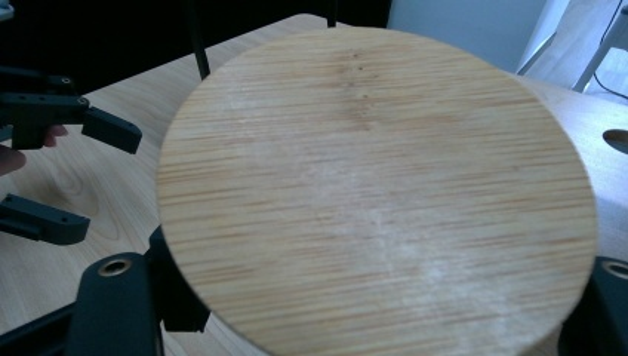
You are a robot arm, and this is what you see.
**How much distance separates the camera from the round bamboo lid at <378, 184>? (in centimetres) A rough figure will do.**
It's roughly 7 centimetres from the lens.

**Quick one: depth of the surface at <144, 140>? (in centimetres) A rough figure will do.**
35 centimetres or so.

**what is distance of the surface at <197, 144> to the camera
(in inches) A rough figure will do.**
That's 3 inches.

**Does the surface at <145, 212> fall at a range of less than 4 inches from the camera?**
No.

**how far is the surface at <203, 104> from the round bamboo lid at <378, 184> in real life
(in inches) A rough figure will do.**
My estimate is 2 inches.

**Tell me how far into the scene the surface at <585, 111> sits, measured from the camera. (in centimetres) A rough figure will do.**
Close to 38 centimetres.

